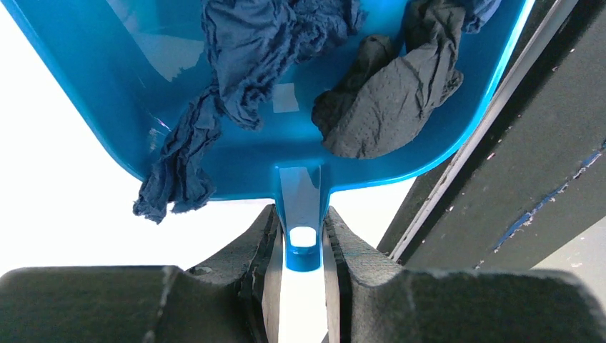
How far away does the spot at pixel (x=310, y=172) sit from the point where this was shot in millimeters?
117 mm
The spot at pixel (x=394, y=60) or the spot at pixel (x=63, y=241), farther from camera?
the spot at pixel (x=63, y=241)
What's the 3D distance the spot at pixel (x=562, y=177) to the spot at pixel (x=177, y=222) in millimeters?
219 mm
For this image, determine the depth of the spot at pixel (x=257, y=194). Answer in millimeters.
114 mm
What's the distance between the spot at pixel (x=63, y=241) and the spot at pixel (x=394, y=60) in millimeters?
185 mm
